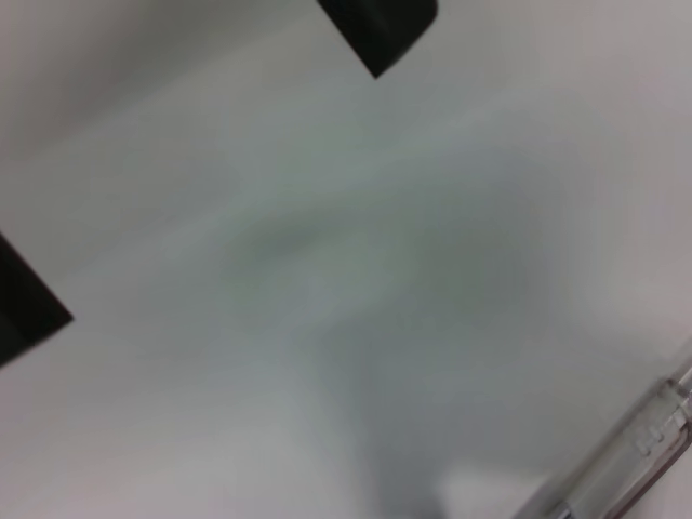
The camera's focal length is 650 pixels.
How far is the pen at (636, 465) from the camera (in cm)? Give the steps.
Physical size: about 1.8 cm
Edge pixels: (607, 435), (653, 483)
Size in the image = sqrt((653 - 607)^2 + (483 - 435)^2) = 66 px
Distance = focal length * physical size / size in the image = 650 * 1.8 / 66 = 17.7 cm
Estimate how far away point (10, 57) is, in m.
0.19
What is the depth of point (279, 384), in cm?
18.8
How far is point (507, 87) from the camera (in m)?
0.18
